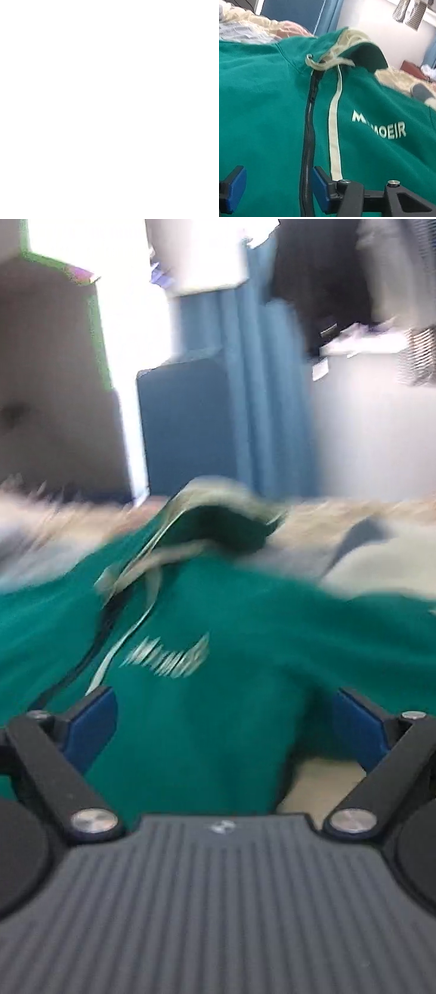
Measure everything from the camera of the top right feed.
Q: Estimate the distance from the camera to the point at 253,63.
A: 399 mm
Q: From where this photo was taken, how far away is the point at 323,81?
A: 426 mm
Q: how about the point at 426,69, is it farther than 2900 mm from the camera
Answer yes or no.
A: No
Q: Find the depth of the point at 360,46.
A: 532 mm
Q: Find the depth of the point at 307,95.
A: 380 mm
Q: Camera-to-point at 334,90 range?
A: 411 mm
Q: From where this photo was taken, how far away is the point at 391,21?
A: 2301 mm
